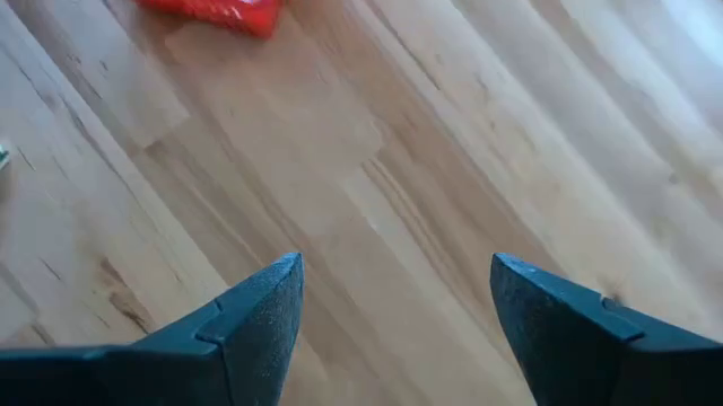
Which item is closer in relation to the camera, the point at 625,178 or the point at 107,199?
the point at 107,199

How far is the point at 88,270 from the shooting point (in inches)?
8.24

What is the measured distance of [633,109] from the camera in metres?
0.243

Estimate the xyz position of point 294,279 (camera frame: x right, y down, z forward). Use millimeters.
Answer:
(-19, 19, 94)

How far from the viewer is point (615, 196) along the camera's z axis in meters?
0.236

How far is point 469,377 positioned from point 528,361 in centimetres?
14.8

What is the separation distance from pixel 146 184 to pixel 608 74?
0.304 metres

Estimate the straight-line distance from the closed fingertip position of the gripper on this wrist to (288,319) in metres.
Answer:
0.037

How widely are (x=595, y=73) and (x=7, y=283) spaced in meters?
0.383

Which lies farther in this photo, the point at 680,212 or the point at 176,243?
the point at 680,212

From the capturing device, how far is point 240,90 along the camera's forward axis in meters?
0.226

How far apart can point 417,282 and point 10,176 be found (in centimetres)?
24.6

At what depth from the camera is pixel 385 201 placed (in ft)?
0.739

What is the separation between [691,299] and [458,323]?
155 millimetres

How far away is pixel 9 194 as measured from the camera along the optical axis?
21.0 cm

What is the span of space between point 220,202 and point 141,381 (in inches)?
7.47

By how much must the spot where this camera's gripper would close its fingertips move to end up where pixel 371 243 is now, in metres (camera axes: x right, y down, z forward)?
(-0.009, 0.005, 0.113)

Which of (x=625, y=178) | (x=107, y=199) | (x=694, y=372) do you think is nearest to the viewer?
(x=694, y=372)

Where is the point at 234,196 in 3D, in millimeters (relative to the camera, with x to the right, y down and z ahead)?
(-80, -5, 219)

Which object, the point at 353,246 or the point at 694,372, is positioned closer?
the point at 694,372

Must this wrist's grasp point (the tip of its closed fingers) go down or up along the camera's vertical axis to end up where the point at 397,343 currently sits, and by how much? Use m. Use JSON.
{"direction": "down", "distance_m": 0.064}

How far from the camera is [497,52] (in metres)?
0.240

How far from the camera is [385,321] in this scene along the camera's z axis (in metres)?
0.218

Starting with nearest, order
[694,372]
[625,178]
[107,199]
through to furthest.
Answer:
1. [694,372]
2. [107,199]
3. [625,178]

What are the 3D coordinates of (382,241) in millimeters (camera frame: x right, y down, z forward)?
(8, 23, 223)

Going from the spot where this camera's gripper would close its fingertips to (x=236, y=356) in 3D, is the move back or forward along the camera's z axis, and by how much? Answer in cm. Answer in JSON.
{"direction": "back", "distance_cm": 4.6}

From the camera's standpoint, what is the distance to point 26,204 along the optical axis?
0.690 ft
